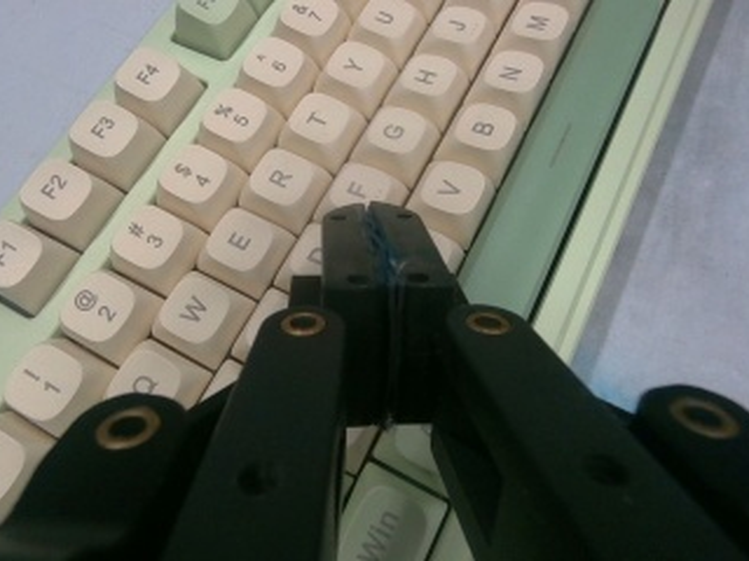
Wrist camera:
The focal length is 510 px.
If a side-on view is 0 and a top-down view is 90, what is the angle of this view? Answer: ~67 degrees
